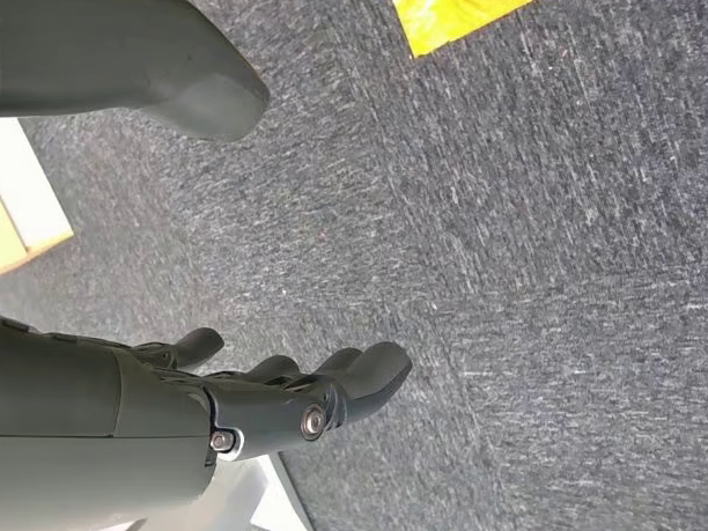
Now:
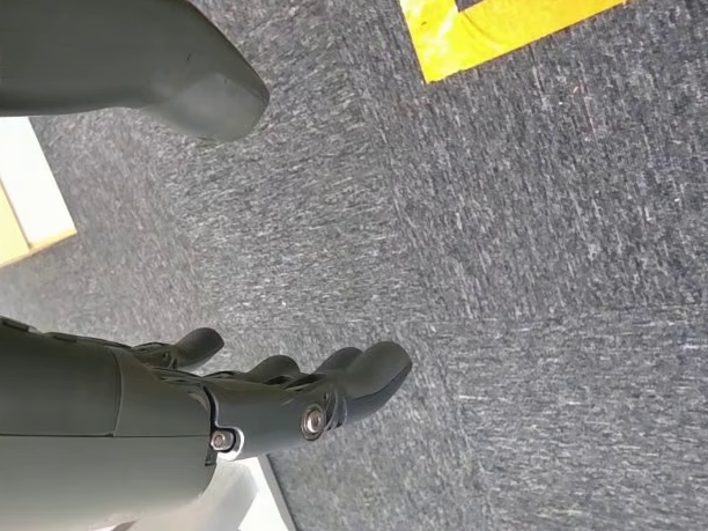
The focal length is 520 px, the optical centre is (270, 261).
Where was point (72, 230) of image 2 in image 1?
[69, 232]
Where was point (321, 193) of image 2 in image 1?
[315, 177]
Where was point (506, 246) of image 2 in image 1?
[503, 218]
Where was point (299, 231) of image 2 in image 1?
[295, 217]
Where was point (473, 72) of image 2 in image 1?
[461, 42]
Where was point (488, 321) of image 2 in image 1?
[489, 294]
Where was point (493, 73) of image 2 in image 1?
[481, 42]
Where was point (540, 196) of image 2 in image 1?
[535, 164]
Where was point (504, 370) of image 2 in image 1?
[508, 344]
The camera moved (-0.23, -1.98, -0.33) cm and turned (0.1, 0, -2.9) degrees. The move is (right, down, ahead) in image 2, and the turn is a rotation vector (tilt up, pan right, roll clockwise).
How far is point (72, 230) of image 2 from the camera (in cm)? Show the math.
Same point in image 1: (69, 232)
Lens distortion: small
With the camera's turn undone = (69, 232) rotated by (-0.1, 0, 2.9) degrees = (71, 223)
Disparity in y = 223 − 230 = -7 px, too small to triangulate
Estimated depth ≈ 134.5 cm
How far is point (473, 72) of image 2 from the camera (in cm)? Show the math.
Same point in image 1: (461, 42)
Lens distortion: small
With the camera's turn undone = (461, 42) rotated by (-0.1, 0, 2.9) degrees = (472, 53)
Disparity in y = 53 − 72 = -19 px
Pixels from centre = 53 − 261 = -208 px
Depth = (focal length × move down − pixels from centre × move ahead) ÷ disparity = (520 × (-1.98) − (-208) × (-0.33)) ÷ (-19) = (-1029.6 − 68.64) ÷ (-19) = -1098.24 ÷ (-19) = 57.8 cm
